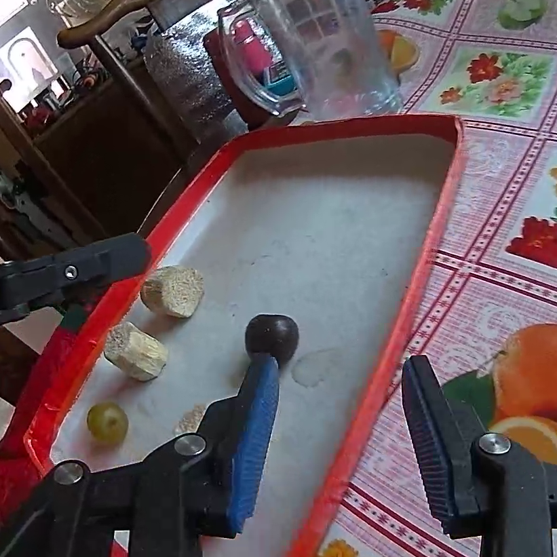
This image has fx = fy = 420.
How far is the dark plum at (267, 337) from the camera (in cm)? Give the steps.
Real size ≈ 2.7 cm
Endpoints: (245, 330), (297, 347)
Apparent size = √((297 - 245)² + (347 - 330)²) = 55 px
Distance = focal length × real size / apparent size = 420 × 2.7 / 55 = 20.6 cm
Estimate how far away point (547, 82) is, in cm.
28.2
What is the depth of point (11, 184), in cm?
91.6
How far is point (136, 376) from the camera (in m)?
0.226
